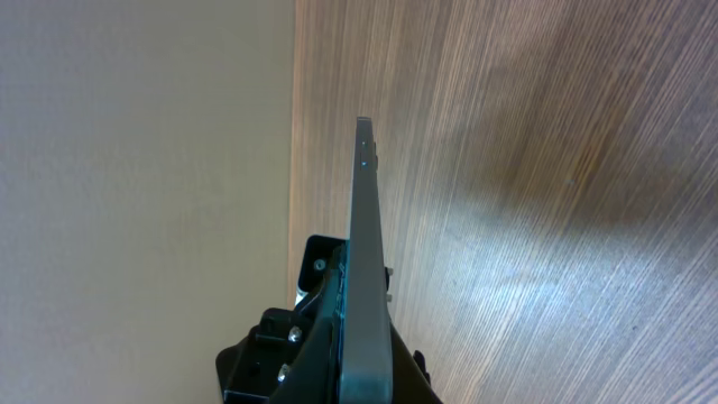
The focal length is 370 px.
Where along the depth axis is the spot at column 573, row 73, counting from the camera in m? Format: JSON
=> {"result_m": 0.267}
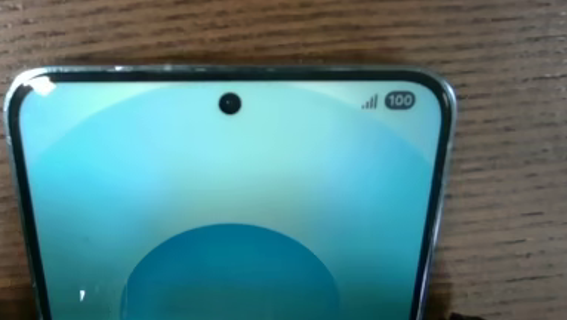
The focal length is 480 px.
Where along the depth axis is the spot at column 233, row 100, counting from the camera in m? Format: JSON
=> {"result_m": 0.078}
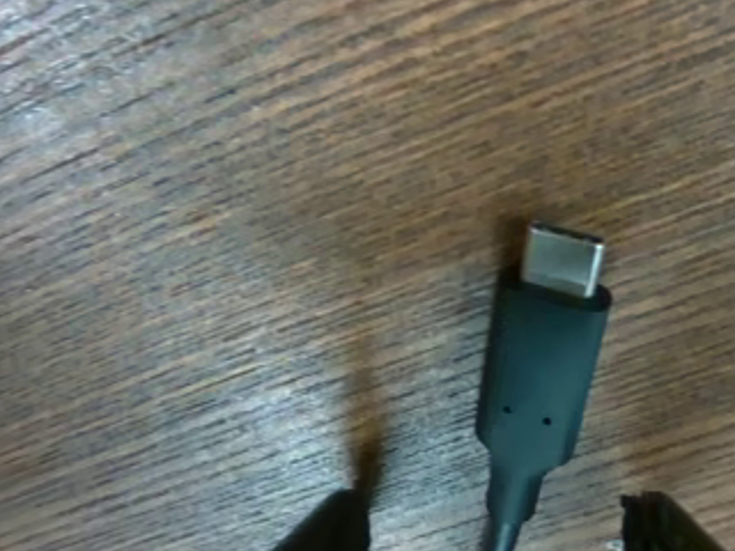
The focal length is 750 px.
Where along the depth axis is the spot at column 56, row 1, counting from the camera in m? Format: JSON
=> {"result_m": 0.075}
